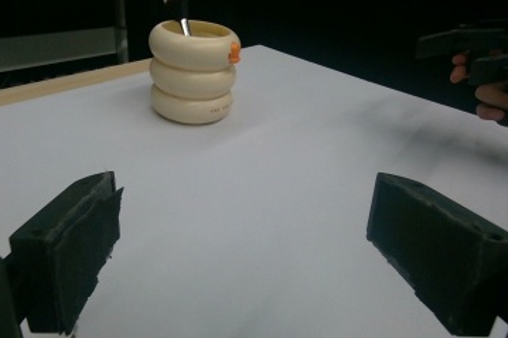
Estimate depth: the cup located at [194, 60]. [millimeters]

316 mm

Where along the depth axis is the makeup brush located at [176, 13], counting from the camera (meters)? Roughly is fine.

0.37 m

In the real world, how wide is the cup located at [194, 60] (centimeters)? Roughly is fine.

10 cm

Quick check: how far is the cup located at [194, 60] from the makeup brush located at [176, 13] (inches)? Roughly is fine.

4 in

